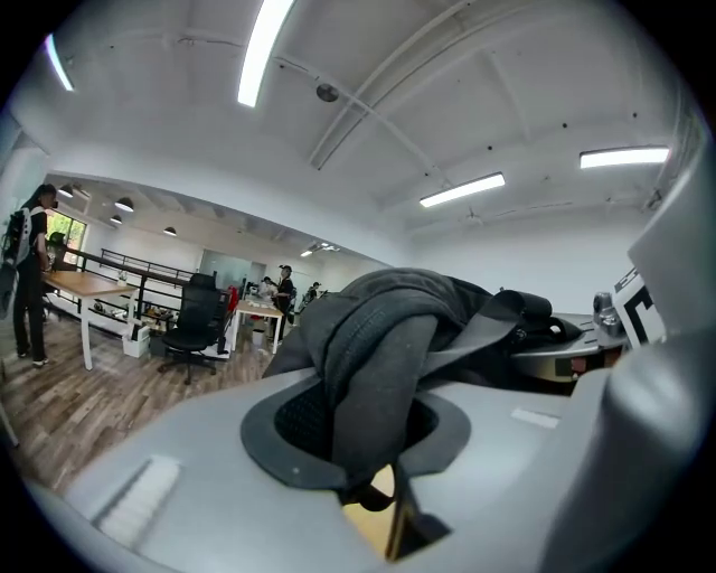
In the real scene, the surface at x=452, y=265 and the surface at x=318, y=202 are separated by 3.063 m, point to point.
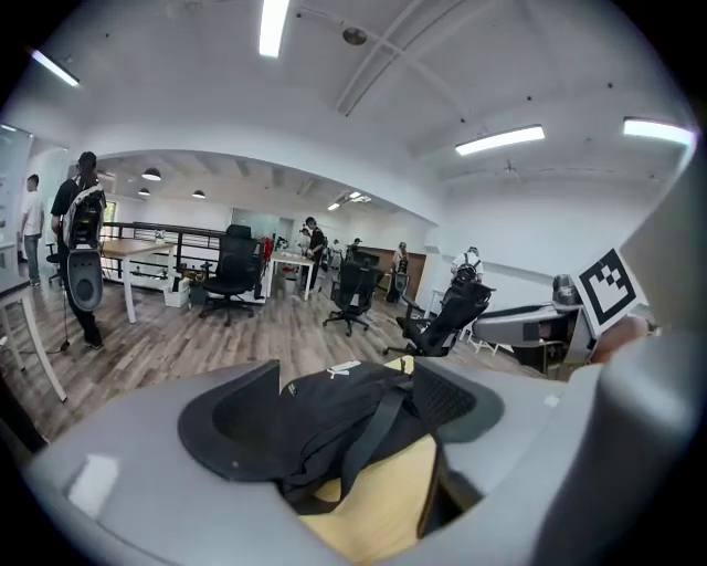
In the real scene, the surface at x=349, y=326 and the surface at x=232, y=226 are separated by 2.129 m, point to point.
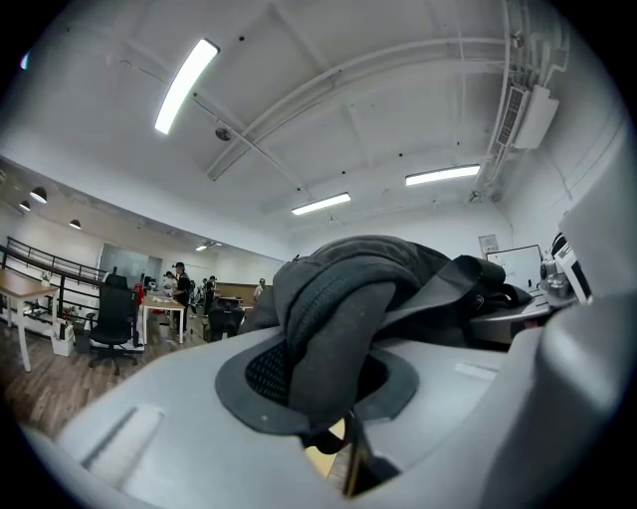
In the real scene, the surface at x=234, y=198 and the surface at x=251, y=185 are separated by 0.536 m, point to point.
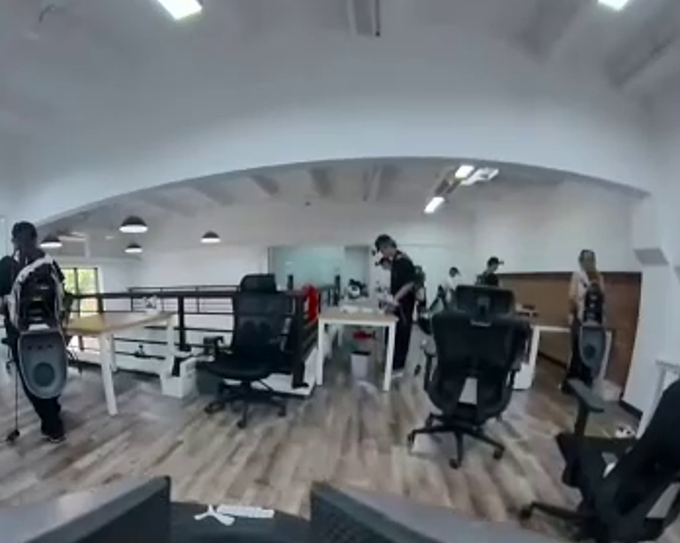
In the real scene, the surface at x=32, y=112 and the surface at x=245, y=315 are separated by 4.175 m, point to point.
